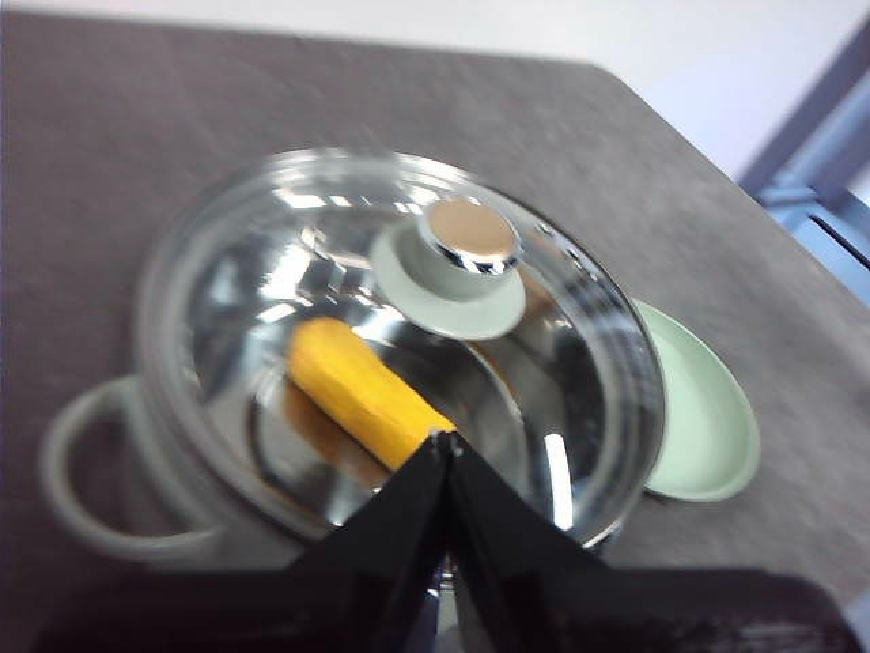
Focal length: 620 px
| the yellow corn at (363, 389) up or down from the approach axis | down |
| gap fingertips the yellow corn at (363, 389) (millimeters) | 186 |
